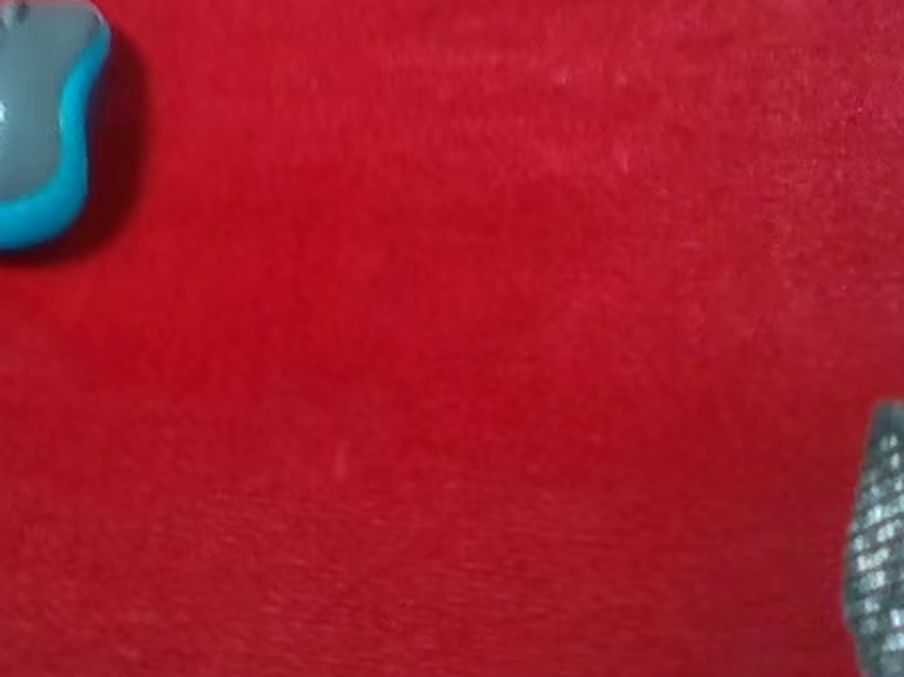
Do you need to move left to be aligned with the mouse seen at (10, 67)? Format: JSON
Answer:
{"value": true}
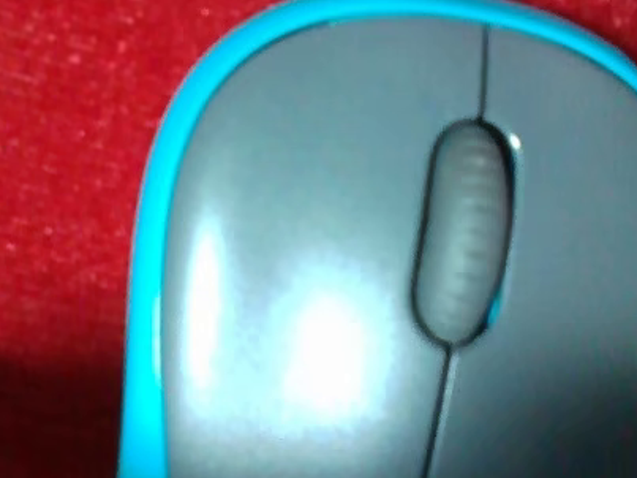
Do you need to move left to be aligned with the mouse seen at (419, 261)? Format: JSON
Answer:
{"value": false}
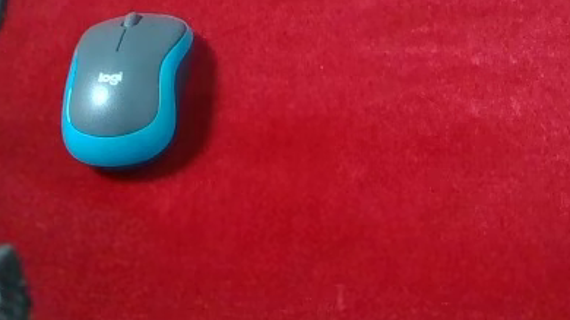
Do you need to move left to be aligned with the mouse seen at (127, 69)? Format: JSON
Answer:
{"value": true}
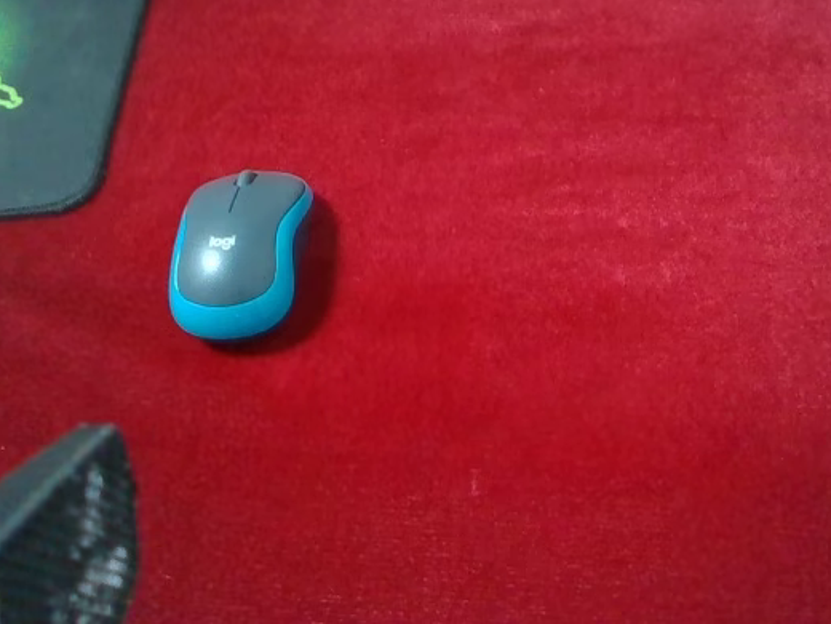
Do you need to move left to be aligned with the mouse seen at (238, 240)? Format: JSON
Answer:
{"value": true}
